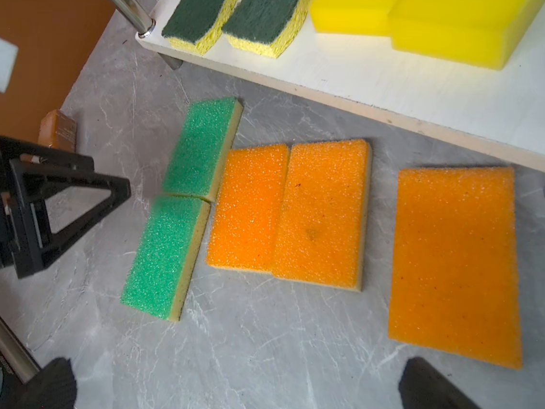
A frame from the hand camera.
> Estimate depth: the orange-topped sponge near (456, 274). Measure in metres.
0.205
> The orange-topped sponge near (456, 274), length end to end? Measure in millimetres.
112
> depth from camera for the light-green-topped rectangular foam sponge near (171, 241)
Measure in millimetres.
340
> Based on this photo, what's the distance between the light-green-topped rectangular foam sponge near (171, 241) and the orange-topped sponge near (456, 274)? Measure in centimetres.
25.0
